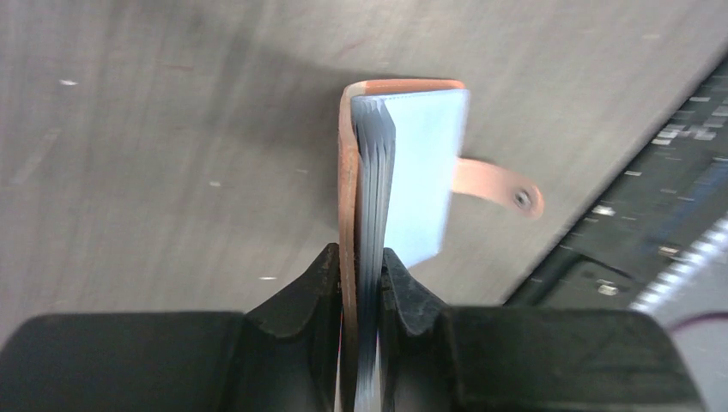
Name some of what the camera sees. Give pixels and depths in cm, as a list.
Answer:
- card holder (418,176): 18.8 cm

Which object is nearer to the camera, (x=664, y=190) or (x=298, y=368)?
(x=298, y=368)

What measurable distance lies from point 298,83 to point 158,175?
3.28 inches

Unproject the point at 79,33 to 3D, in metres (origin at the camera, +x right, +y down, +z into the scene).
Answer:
(-0.114, -0.071, 0.148)

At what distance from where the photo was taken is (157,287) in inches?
8.56

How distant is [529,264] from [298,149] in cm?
18.0

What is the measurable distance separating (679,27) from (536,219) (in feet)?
0.40

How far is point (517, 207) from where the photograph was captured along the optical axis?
0.22 m

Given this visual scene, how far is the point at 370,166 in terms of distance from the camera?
0.345 feet

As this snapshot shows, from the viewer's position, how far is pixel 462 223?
231 millimetres

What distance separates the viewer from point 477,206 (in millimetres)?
226

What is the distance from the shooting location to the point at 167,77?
0.529 feet

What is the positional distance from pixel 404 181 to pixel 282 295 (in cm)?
10.6

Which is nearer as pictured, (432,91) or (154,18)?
(154,18)

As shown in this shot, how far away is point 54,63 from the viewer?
0.498 ft

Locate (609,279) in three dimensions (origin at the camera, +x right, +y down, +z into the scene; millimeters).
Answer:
(181, 52, 270)

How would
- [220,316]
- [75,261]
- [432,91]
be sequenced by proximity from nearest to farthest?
[220,316] < [432,91] < [75,261]

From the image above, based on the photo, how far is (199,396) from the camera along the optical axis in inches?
1.29
